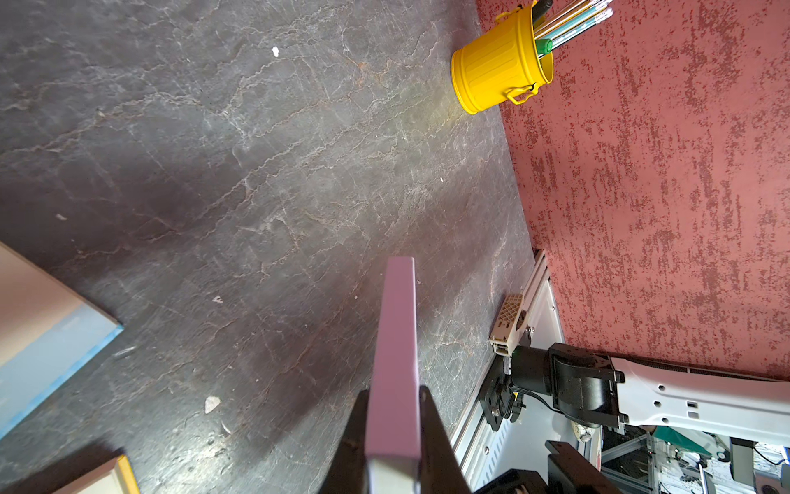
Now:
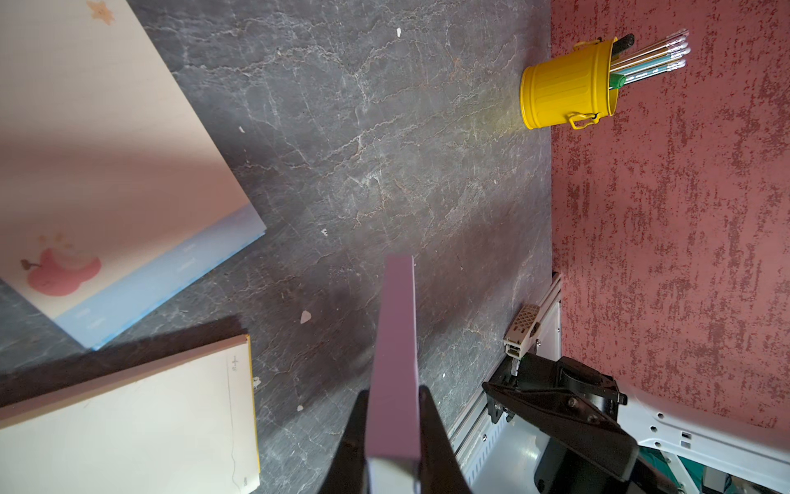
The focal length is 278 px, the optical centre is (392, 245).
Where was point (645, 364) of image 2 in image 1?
[647, 324]
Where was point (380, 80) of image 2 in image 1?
[261, 110]
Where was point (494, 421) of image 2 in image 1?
[495, 429]
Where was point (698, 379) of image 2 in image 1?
[702, 329]
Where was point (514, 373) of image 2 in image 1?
[507, 372]
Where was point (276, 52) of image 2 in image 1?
[97, 114]
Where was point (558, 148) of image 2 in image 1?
[513, 124]
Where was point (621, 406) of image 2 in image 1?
[620, 385]
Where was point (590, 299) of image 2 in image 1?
[578, 269]
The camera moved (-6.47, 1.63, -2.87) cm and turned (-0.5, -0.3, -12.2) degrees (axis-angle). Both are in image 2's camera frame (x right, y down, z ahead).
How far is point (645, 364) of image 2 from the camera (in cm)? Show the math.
Same point in image 1: (647, 324)
Lens distortion: small
Without the rotation = (647, 324) rotated by (0.5, 0.3, 12.2) degrees = (627, 374)
Disparity in x = 627 - 645 = -18 px
Pixels from centre = 627 - 392 = 235 px
Depth = (focal length * move right - pixels from centre * move ahead) / disparity = (278 * (-6.47) - 235 * (-2.87)) / (-18) = (-1798.66 - (-674.45)) / (-18) = -1124.21 / (-18) = 62.5 cm
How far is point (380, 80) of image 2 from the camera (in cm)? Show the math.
Same point in image 1: (261, 110)
Lens distortion: small, but non-square pixels can throw off triangulation
Depth ≈ 23.6 cm
